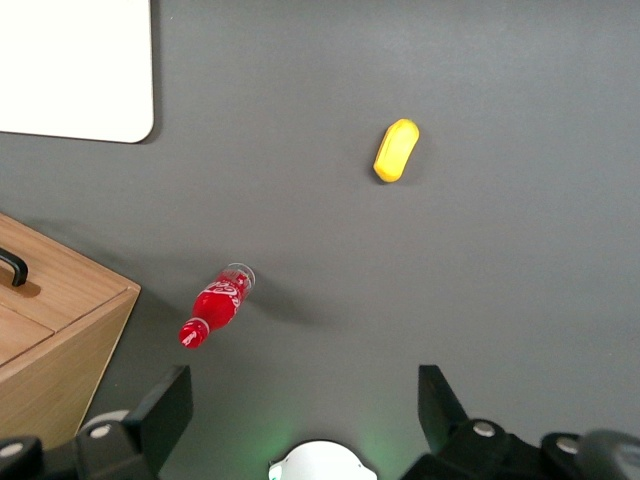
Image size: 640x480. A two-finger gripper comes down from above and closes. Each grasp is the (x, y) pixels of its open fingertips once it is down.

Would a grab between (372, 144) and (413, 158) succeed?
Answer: Yes

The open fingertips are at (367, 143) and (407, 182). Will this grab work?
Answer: Yes

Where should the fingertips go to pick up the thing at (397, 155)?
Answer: [[374, 141], [412, 158]]

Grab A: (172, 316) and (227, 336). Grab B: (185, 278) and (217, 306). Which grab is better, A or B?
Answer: A

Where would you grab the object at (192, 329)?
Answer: [[182, 312], [217, 337]]

